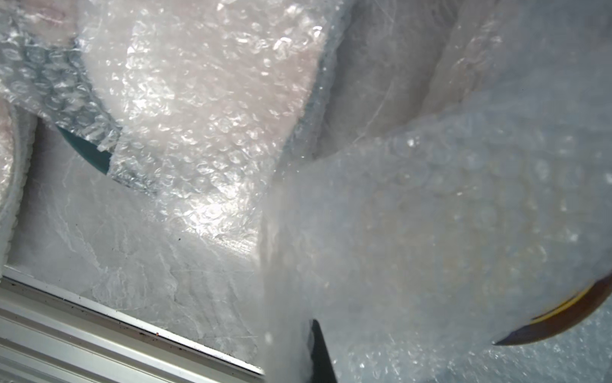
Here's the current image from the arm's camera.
Looking at this photo, is the surface at <159, 348> or the surface at <167, 205> farther from where the picture was taken? Answer in JSON. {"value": "surface at <159, 348>"}
Looking at this photo, is the surface at <8, 352> or the green-rimmed plate seen at <86, 152> farther from where the picture was taken? Answer in JSON. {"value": "surface at <8, 352>"}
Looking at this photo, is the surface at <168, 278> or the surface at <361, 90> farther from where the picture was taken? Answer in JSON. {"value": "surface at <168, 278>"}
Depth estimate for the surface at <265, 102>, please. I need it in inches. Answer in JSON. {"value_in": 6.1}
In this picture, how far from the camera is the surface at <167, 204>, in inches? Answer in JSON. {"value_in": 6.5}
Please compute the straight-line distance between the green-rimmed plate seen at <86, 152> and the surface at <265, 102>. I need it in inches. Answer in JSON. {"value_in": 5.2}
The surface at <168, 278> and the surface at <8, 352>: distance, in inches? Answer in JSON. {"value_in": 7.3}
